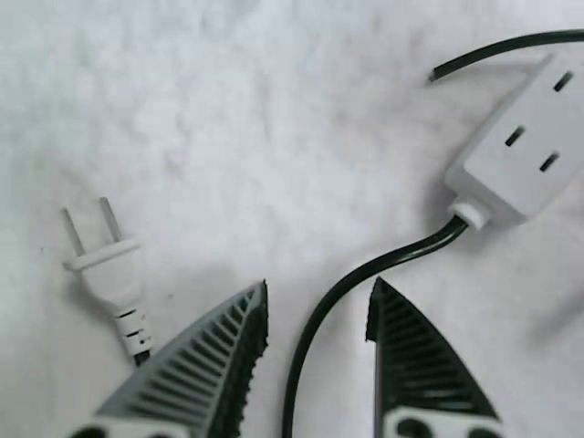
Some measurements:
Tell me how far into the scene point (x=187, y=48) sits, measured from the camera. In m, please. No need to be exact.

0.14 m

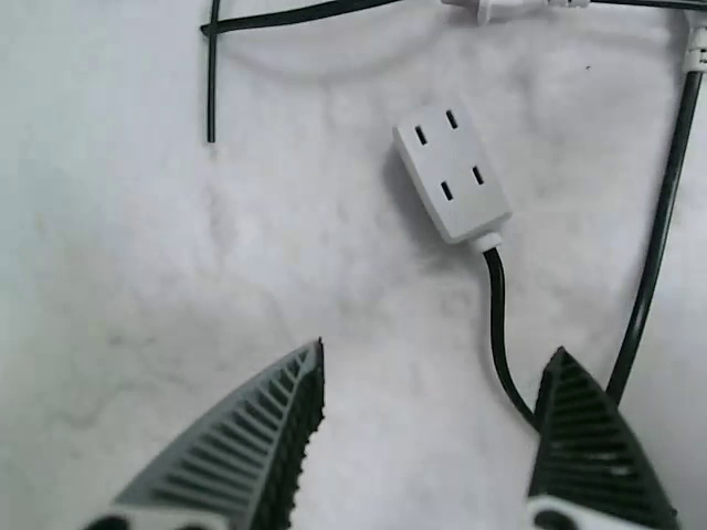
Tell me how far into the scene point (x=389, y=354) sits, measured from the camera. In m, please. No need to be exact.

0.19 m

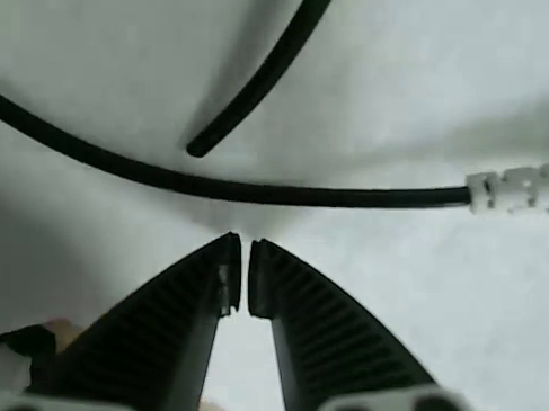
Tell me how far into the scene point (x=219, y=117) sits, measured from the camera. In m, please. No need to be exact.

0.11 m

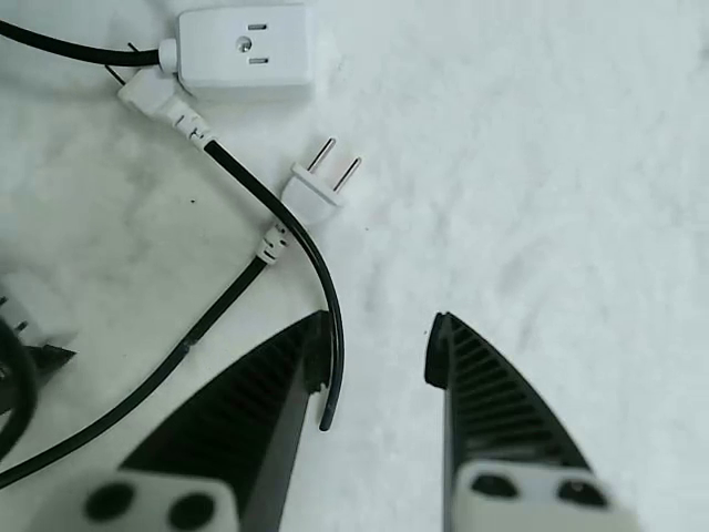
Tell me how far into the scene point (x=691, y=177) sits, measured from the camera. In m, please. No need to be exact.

0.19 m

